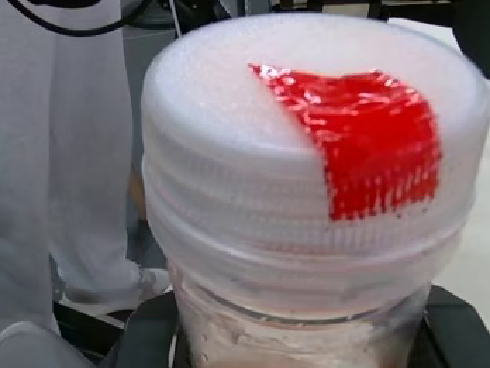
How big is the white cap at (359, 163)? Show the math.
True size ≈ 3.7 cm
Edges: (145, 163), (478, 163)
Apparent size = 478 − 145 = 333 px
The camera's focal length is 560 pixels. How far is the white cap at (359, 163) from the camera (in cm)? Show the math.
Depth = focal length × true size ÷ apparent size = 560 × 3.7 ÷ 333 = 6.2 cm
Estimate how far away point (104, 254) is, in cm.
111.8
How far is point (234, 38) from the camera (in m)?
0.072
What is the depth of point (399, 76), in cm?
6.5
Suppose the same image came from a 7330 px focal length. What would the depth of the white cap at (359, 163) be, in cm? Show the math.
Depth = focal length × true size ÷ apparent size = 7330 × 3.7 ÷ 333 = 81.4 cm
